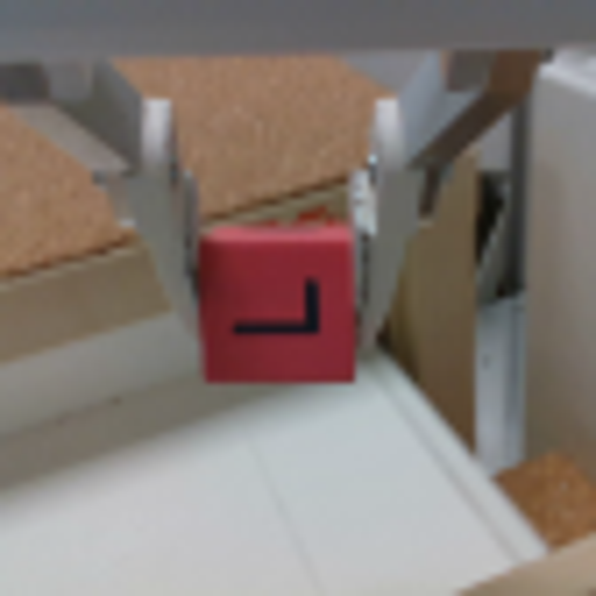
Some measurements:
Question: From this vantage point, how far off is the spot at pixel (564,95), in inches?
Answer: 14.2 in, roughly.

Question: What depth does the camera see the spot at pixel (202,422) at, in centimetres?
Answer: I'd estimate 37.4 cm.

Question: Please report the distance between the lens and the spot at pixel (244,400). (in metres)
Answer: Somewhere near 0.384 m.

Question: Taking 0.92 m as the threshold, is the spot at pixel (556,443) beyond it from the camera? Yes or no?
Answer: no

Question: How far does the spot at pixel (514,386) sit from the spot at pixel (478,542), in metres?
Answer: Looks like 0.599 m.

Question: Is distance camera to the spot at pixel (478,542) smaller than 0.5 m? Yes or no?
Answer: yes

